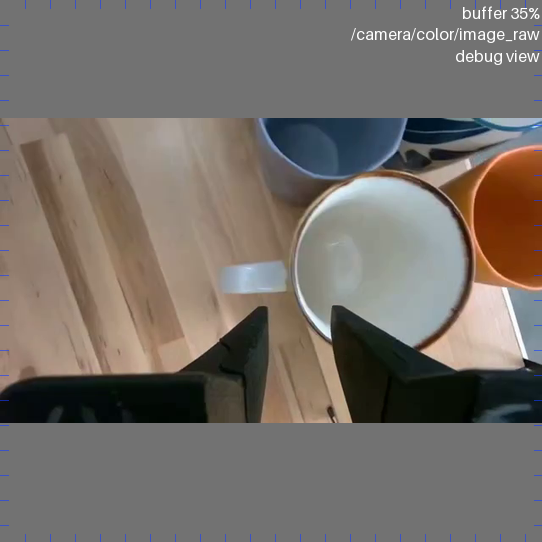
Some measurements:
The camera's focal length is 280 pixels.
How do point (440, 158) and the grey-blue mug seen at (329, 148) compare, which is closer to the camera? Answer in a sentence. Point (440, 158) sits closer.
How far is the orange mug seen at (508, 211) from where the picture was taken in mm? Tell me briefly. Roughly 210 millimetres from the viewpoint.
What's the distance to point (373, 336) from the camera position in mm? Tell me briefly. Close to 79 millimetres.
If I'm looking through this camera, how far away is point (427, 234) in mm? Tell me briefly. Estimated at 148 millimetres.
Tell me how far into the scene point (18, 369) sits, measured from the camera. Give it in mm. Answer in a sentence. Point (18, 369) sits about 266 millimetres away.
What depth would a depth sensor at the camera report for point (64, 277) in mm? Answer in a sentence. The depth is 270 millimetres.
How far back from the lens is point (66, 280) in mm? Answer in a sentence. I'd say 270 millimetres.
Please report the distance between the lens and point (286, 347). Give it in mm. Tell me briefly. 295 millimetres or so.
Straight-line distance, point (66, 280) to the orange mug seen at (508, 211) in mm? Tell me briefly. Just about 396 millimetres.
